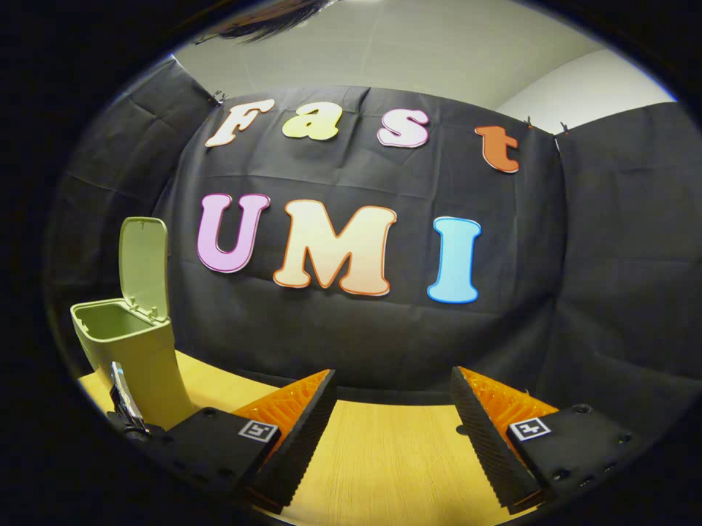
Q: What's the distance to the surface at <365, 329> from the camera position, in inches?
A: 26.2 in
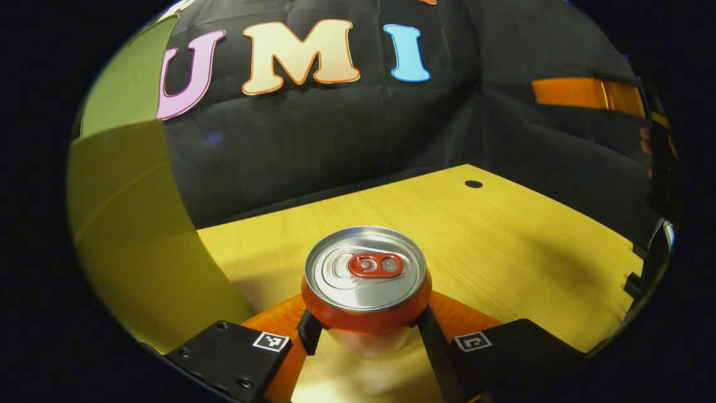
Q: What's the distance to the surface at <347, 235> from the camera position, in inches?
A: 4.1 in
